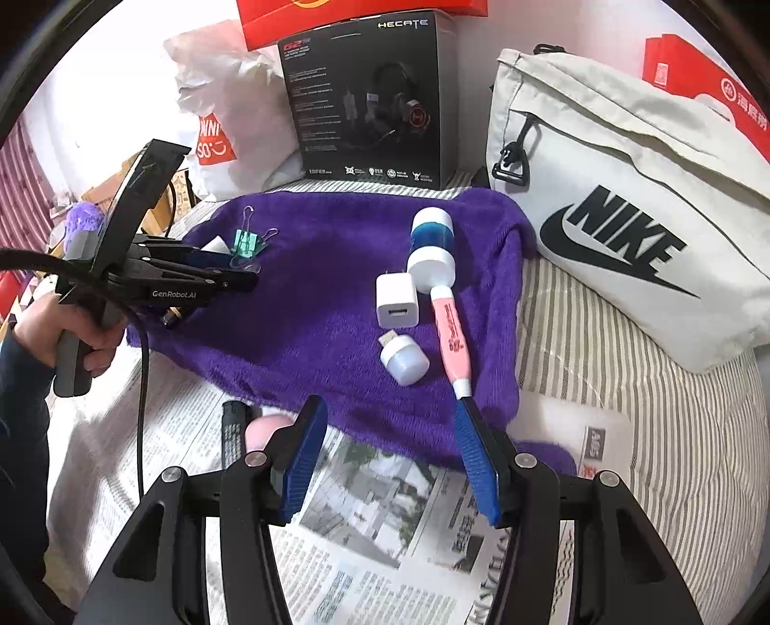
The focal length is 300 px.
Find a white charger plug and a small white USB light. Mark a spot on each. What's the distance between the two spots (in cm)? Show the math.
White charger plug: at (396, 300), depth: about 18.8 cm
Small white USB light: at (404, 358), depth: about 16.6 cm
Gap across the image: about 3.5 cm
Depth gap = 18.8 - 16.6 = 2.2 cm
Total distance = sqrt(gap across the image^2 + depth gap^2) = sqrt(3.5^2 + 2.2^2) = 4.1 cm
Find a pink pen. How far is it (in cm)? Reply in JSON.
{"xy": [452, 341], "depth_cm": 18.1}
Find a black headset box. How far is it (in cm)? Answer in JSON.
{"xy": [370, 106], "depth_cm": 27.9}
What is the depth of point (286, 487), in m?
0.07
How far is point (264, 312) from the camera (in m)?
0.23
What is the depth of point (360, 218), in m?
0.28
